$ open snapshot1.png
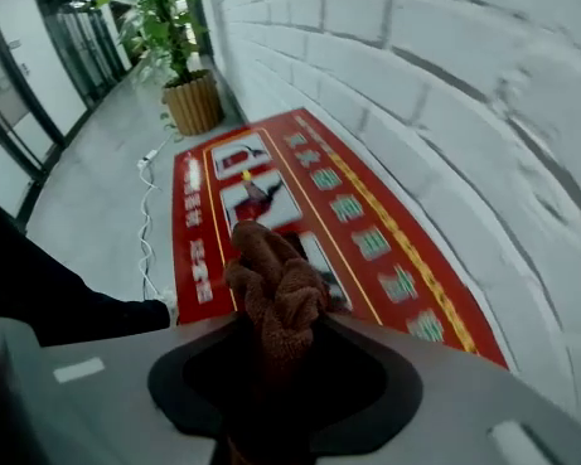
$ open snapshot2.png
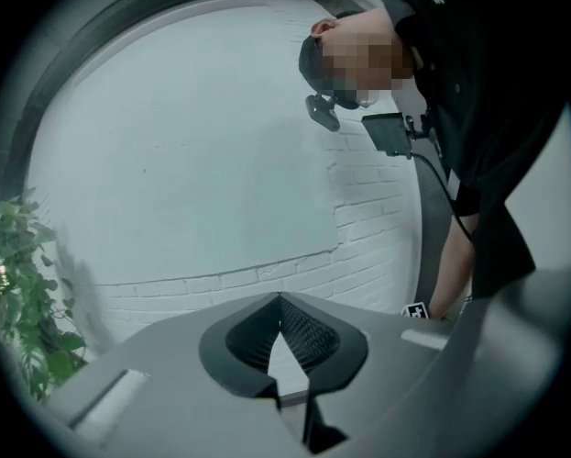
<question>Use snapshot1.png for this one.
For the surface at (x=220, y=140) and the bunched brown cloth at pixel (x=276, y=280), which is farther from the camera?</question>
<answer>The surface at (x=220, y=140)</answer>
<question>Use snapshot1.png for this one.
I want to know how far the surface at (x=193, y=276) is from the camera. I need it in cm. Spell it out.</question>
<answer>Thirteen centimetres</answer>
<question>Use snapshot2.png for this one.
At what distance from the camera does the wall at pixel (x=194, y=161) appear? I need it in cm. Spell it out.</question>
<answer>Thirty-three centimetres</answer>
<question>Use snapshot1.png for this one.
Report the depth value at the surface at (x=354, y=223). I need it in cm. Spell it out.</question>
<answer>Thirteen centimetres</answer>
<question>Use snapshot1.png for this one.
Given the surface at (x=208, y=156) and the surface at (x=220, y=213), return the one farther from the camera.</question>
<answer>The surface at (x=208, y=156)</answer>
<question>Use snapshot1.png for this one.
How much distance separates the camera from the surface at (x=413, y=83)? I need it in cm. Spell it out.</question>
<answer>Twelve centimetres</answer>
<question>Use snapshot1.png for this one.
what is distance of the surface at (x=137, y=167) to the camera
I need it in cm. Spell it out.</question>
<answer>One hundred ten centimetres</answer>
